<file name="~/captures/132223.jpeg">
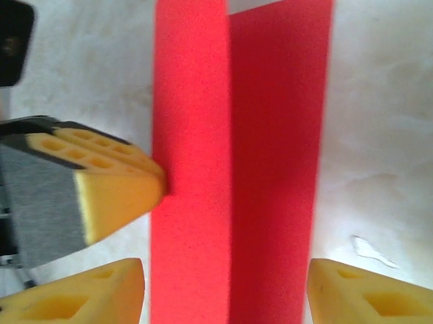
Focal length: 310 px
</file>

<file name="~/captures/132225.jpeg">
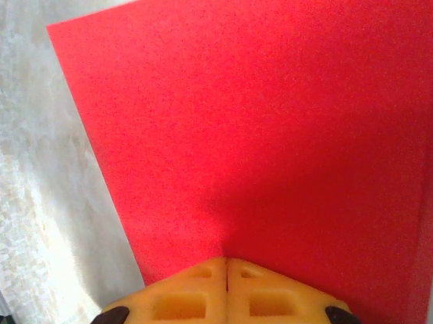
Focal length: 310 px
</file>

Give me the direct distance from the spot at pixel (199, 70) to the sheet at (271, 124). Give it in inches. Around 1.0 inches.
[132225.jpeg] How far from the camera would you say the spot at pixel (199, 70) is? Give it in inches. Close to 3.2 inches.
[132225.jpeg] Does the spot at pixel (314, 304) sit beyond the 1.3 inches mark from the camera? Yes.
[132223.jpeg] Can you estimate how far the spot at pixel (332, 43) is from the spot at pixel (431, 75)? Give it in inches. I get 1.6 inches.
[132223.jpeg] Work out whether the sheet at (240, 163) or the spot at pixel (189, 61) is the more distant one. That would be the sheet at (240, 163).
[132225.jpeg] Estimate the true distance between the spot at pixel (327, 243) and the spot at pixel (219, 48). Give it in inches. Roughly 2.1 inches in a straight line.
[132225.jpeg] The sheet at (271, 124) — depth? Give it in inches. About 2.9 inches from the camera.
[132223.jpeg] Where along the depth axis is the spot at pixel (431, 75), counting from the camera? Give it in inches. The depth is 4.0 inches.
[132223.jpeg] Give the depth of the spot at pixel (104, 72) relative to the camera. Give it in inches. That's 11.2 inches.
